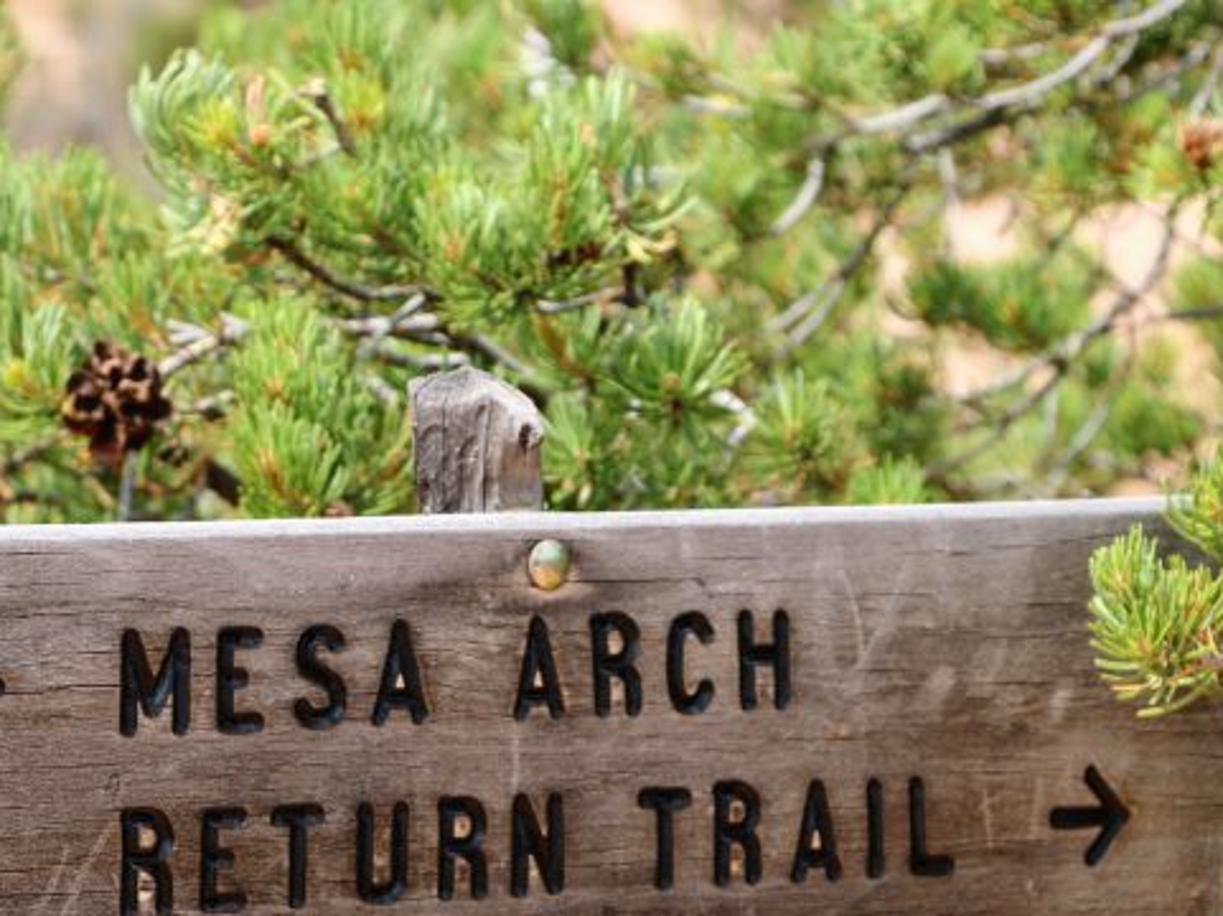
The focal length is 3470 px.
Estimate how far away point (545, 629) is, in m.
1.117
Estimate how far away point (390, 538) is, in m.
1.106
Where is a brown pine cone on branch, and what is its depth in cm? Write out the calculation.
Pixel: (115, 403)
Edges: (113, 464), (115, 344)
Size in the image = sqrt((115 - 113)**2 + (464 - 344)**2) = 120 px
Real size ~ 4.7 cm
Depth = focal length * real size / size in the image = 3470 * 4.7 / 120 = 135.9 cm
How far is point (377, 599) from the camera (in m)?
1.103
